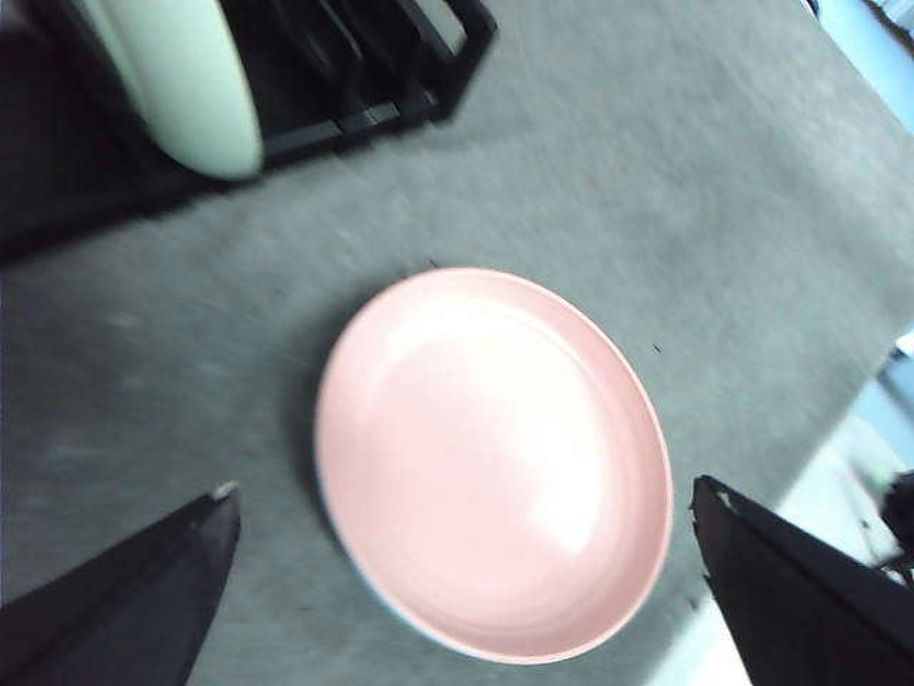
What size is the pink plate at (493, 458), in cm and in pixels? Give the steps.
True size: about 20.5 cm
Opposite edges: (378, 294), (607, 638)
Size in the image = sqrt((607 - 378)^2 + (638 - 294)^2) = 413 px
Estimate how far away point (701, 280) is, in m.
0.49
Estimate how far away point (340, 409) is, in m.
0.32
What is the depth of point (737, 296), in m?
0.50
